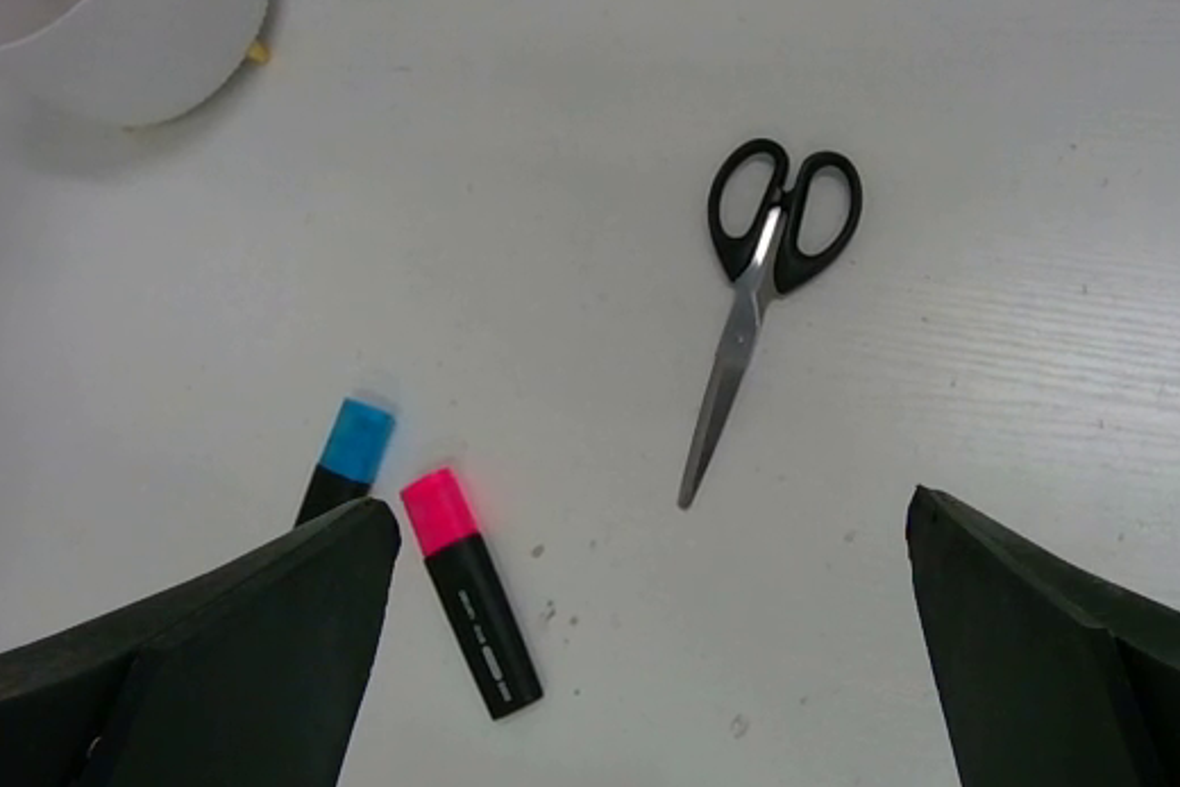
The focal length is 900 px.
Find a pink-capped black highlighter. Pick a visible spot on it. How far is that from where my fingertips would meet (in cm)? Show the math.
Where the fingertips would meet: pixel (649, 514), depth ≈ 14.9 cm
Pink-capped black highlighter: pixel (445, 529), depth ≈ 37.4 cm
Forward = object depth − fingertip depth = 37.4 − 14.9 = 22.5 cm
Right of the fingertips ≈ -9.3 cm
Down from the fingertips ≈ 3.6 cm
Straight-line distance = √(forward² + right² + down²) = √(22.5² + (-9.3)² + 3.6²) = 24.6 cm
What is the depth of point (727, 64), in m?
0.401
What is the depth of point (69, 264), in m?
0.481
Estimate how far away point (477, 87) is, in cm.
43.4
